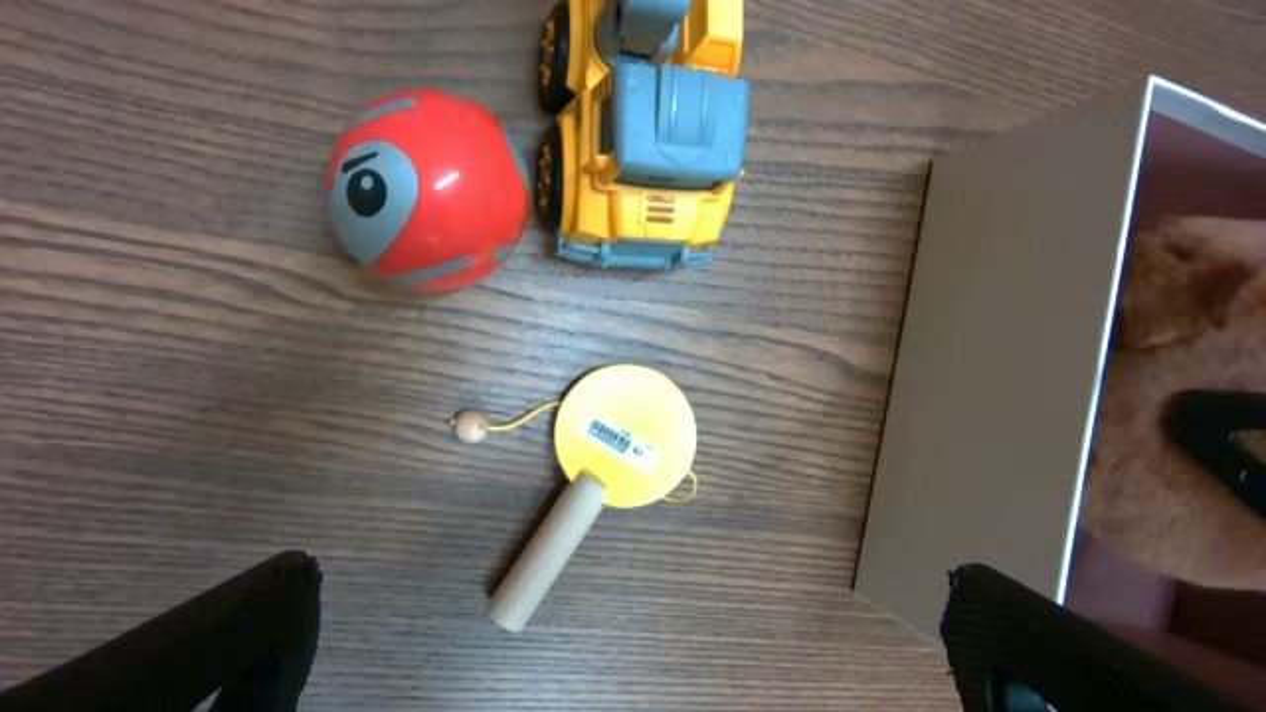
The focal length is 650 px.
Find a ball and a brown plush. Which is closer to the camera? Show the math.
Ball: pixel (428, 184), depth ~ 16.7 cm
Brown plush: pixel (1175, 339), depth ~ 20.6 cm
Comparison: 16.7 < 20.6
Closer to the camera: ball
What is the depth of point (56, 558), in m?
0.194
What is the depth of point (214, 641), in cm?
7.2
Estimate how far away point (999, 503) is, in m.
0.210
